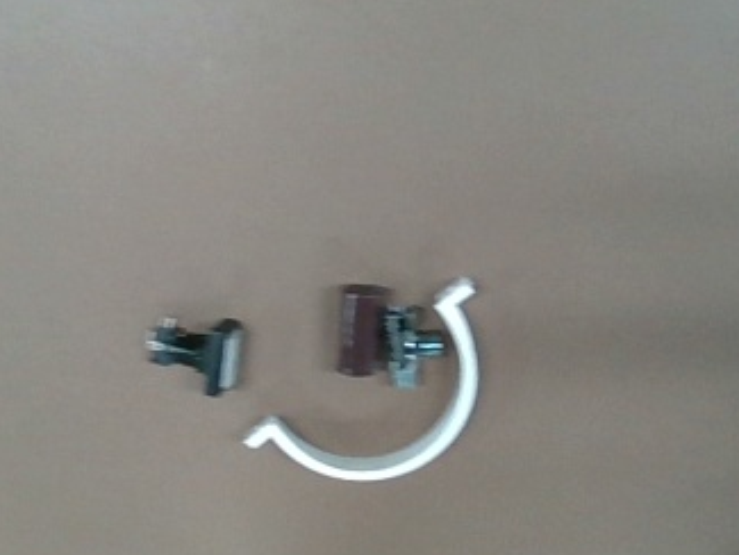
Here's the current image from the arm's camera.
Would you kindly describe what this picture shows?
A white curved strap with bent ends, a dark reddish-brown cylinder beside a small metallic part, and a small black part with metal prongs lie on a plain brownish surface.

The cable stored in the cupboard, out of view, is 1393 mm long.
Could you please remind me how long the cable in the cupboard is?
It is 1393 mm long.

Less than 20 in between the lens and the point at <194, 501>? Write 1 for yes and 0 for no.
0

Could you estimate how far the point at <223, 355> is from the camera?
24.4 in.

How far away does the point at <26, 92> sit from the point where this was shot?
23.8 in.

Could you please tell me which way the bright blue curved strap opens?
The curved strap is actually white rather than blue, and it opens toward the upper left.

Please verify whether the lens is less than 50 in from the point at <696, 60>. Write 1 for yes and 0 for no.
1

